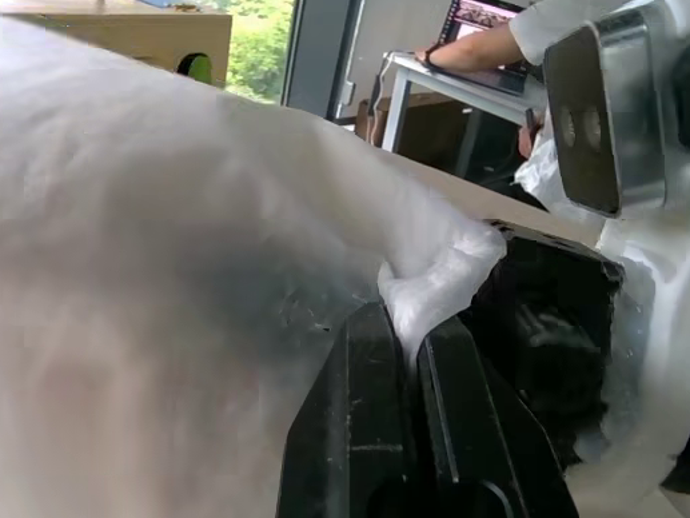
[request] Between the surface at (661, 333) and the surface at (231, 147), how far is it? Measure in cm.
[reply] about 9.2 centimeters
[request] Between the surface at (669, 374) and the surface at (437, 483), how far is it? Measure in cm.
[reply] about 7.2 centimeters
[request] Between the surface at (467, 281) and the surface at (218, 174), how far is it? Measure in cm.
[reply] about 4.7 centimeters
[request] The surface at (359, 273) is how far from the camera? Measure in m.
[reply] about 0.101 meters
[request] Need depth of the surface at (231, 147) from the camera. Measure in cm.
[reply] about 9.5 centimeters
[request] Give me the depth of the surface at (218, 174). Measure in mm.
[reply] about 93 millimeters
